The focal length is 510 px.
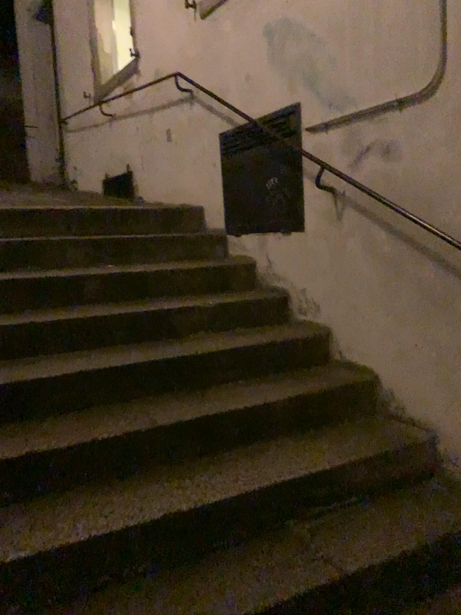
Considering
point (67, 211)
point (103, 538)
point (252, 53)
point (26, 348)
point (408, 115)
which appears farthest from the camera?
point (67, 211)

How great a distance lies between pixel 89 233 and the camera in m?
3.06

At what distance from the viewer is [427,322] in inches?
79.3

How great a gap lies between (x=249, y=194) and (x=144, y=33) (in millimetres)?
2107

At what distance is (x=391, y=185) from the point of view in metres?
2.09

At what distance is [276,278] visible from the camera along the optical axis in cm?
284

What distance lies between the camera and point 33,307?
2.41m

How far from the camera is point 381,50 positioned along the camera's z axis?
6.74ft

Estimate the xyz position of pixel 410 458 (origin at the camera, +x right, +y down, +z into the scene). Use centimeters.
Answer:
(72, 63, 204)

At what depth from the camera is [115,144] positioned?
15.7 ft

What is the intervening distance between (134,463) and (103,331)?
72 centimetres

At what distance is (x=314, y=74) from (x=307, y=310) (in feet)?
3.75

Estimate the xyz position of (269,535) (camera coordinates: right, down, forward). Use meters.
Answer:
(0.13, 0.77, 1.68)

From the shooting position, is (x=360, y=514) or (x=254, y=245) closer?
(x=360, y=514)

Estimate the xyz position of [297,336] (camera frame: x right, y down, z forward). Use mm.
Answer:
(335, 175, 2508)

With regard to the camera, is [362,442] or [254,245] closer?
[362,442]

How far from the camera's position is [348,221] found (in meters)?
2.33

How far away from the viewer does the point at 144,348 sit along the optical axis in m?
2.30

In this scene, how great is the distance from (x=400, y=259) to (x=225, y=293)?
106 centimetres

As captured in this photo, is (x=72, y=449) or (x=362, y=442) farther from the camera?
(x=362, y=442)

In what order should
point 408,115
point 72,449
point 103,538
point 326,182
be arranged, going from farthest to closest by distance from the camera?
point 326,182
point 408,115
point 72,449
point 103,538

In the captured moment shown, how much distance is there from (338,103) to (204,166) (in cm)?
127

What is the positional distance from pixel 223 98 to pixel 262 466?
224 cm
